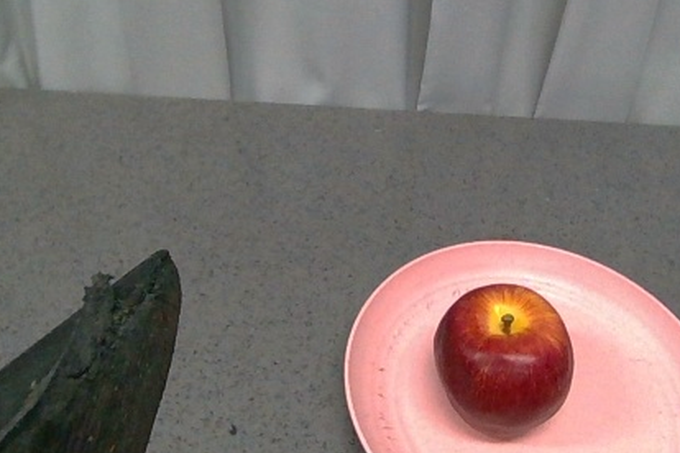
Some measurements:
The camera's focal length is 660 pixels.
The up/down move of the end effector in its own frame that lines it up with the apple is 7.9 inches down.
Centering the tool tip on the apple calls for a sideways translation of 2.1 inches to the right.
